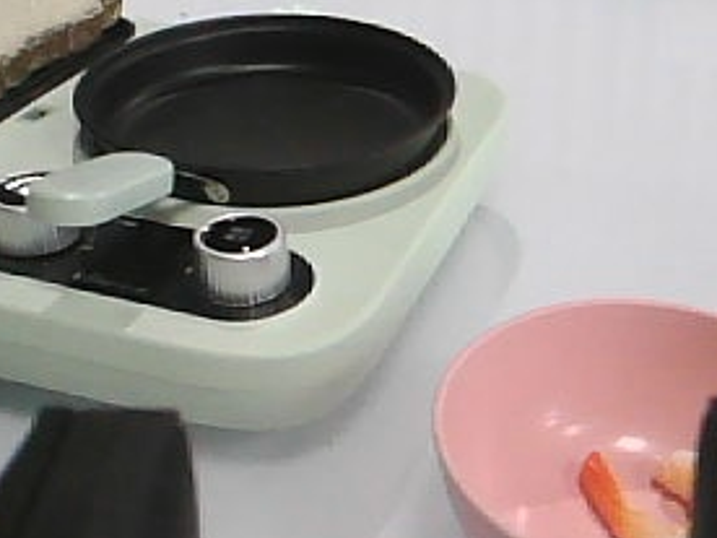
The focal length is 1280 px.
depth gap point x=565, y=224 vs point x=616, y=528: 7.5 in.
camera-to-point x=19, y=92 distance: 23.1 in.
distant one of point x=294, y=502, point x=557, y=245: Point x=557, y=245.
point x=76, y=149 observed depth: 21.2 in.
